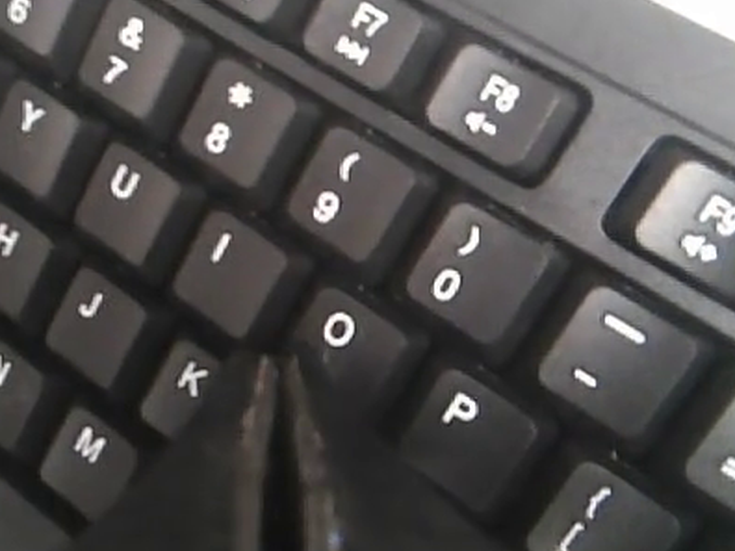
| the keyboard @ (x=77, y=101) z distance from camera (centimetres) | 14.0 |
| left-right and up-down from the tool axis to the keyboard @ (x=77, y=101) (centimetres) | left: 3.0; up: 4.1 |
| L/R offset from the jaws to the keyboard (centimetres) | left: 3.0 |
